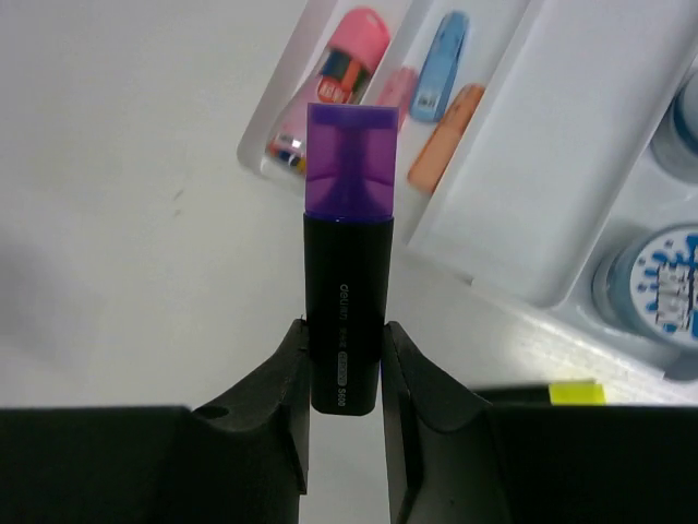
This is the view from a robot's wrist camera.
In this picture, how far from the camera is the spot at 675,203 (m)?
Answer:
About 0.274 meters.
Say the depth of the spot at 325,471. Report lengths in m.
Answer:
It's 0.331 meters away.
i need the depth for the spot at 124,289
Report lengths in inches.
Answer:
Somewhere near 15.9 inches.
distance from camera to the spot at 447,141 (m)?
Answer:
Looks like 0.308 meters.
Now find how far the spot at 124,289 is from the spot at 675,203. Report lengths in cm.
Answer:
Looks like 45.0 centimeters.
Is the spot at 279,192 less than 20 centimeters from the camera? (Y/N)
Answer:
N
